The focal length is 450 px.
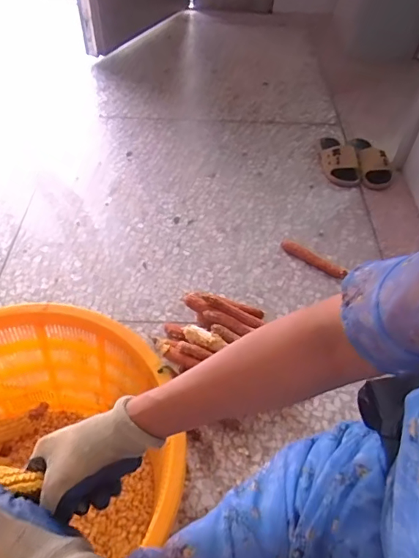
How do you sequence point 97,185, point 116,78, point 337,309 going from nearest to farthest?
point 337,309, point 97,185, point 116,78

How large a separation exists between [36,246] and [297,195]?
837mm

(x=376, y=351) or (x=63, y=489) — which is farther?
(x=63, y=489)

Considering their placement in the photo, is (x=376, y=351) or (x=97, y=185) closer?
(x=376, y=351)

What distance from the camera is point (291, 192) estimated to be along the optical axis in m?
1.48

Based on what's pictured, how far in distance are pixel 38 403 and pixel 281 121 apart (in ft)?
4.68

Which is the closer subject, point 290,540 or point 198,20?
point 290,540

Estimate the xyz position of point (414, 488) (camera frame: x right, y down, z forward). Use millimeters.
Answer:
(125, 128, 271)

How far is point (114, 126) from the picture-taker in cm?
177.6

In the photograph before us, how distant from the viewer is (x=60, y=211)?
1338mm

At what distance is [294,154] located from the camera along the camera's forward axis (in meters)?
1.63

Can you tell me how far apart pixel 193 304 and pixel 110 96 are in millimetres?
1285

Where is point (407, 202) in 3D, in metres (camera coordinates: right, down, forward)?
(0.650, -0.251, 1.463)

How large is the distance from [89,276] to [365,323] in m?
0.99

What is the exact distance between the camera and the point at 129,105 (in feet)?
6.26

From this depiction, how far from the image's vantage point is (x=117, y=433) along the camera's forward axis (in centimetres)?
39.3

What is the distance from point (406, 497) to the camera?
0.28m

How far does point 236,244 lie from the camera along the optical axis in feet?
4.33

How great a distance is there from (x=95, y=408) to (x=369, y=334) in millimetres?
705

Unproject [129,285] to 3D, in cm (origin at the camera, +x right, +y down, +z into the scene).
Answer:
(-21.5, 1.9, 119.7)

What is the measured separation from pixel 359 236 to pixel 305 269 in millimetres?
233

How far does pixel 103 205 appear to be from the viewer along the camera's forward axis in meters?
1.40

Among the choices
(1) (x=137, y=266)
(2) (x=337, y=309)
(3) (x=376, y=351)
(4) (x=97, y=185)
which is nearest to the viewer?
(3) (x=376, y=351)
